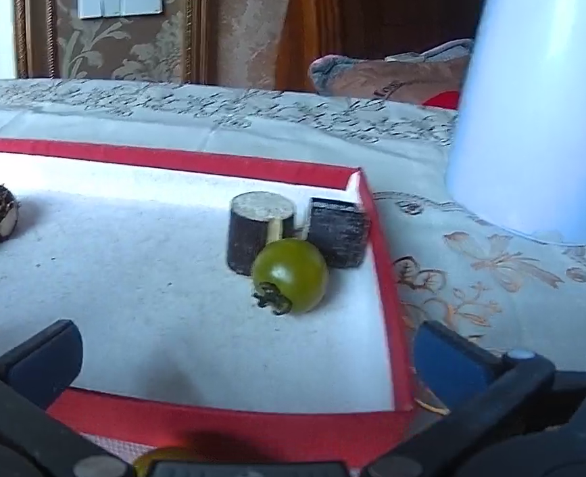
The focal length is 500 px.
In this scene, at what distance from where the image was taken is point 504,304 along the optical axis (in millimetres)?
250

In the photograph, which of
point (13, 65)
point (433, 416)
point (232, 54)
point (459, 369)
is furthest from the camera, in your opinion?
point (232, 54)

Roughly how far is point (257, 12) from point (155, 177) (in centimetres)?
96.4

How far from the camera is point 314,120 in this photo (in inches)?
19.50

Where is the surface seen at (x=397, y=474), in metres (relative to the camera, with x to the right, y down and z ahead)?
(0.014, 0.030, 0.059)

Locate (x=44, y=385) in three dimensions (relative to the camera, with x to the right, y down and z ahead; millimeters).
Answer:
(-53, 33, 97)

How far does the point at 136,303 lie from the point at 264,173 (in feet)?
0.39

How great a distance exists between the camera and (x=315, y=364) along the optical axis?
204 mm

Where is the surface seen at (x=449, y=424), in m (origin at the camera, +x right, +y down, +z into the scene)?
(0.024, 0.028, 0.070)

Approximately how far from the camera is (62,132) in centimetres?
40.7

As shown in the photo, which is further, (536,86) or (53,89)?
(53,89)

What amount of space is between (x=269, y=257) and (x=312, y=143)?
229 millimetres

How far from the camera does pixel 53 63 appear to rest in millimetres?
825

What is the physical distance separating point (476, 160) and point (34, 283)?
29.3 centimetres

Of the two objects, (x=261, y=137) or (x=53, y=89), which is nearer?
(x=261, y=137)

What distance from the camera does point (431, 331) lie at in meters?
0.12

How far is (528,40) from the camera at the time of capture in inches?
11.37

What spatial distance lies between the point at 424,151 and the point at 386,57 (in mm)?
931

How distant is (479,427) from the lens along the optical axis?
0.227 feet

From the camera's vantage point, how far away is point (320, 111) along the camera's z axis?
0.52m

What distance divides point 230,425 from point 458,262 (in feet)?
0.61

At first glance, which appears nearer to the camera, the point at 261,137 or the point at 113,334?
the point at 113,334

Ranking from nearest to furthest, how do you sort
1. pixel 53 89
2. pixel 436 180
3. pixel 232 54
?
1. pixel 436 180
2. pixel 53 89
3. pixel 232 54
